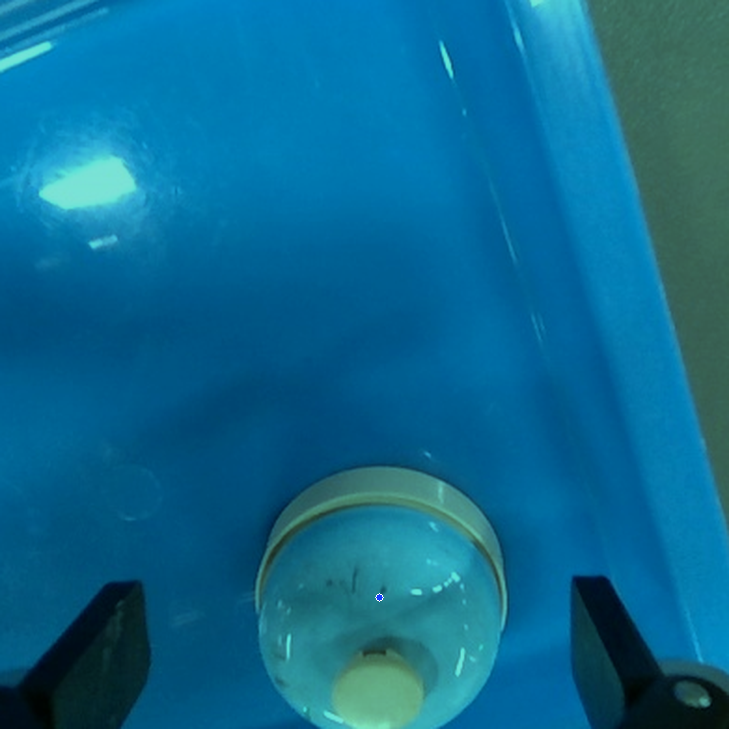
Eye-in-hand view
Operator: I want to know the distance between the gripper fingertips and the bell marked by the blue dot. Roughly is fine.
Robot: Approx. 8 millimetres.
